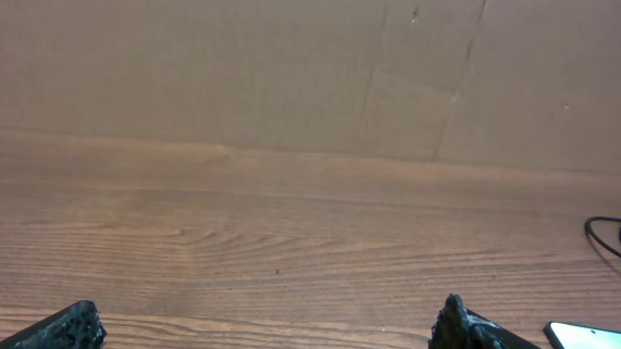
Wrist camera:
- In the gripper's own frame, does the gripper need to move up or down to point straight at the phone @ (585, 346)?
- Down.
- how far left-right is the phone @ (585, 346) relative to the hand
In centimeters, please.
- Right 26.3 centimeters.
